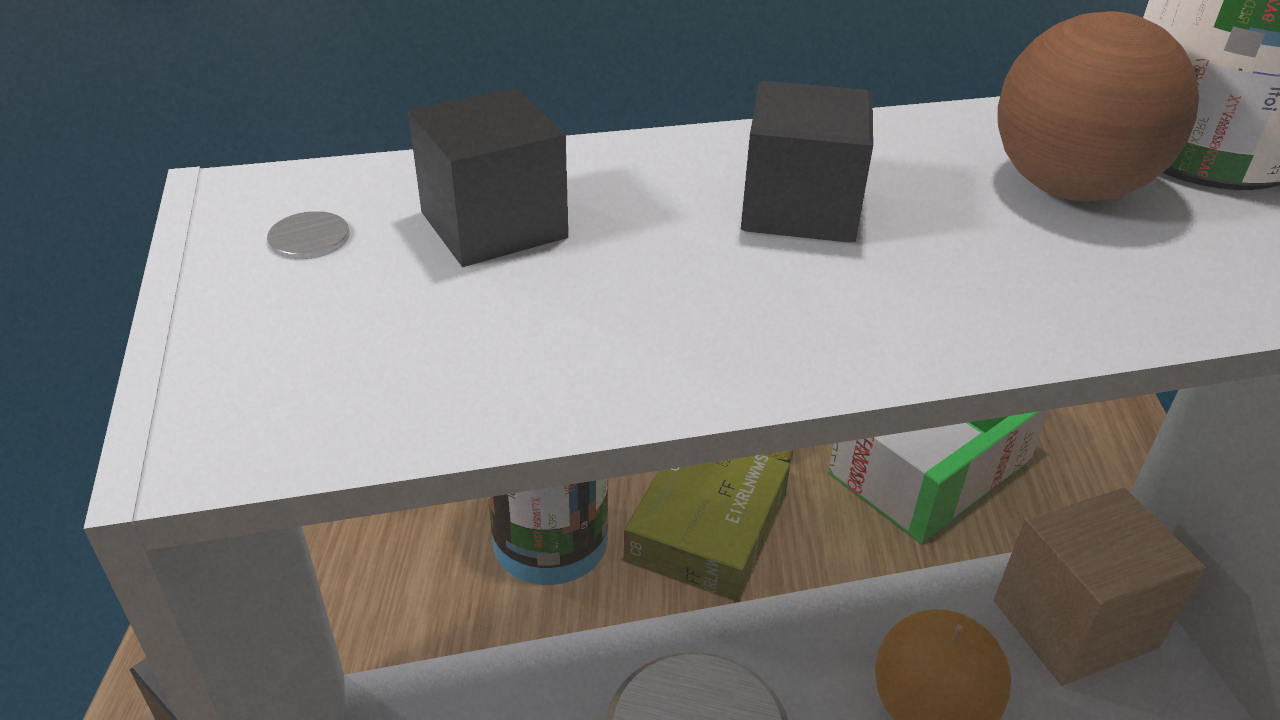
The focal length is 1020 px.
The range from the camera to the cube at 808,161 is 11.5 in.
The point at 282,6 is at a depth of 114.9 in.
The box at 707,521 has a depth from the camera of 22.7 in.
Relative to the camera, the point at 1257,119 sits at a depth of 12.5 in.
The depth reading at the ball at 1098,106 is 11.5 in.
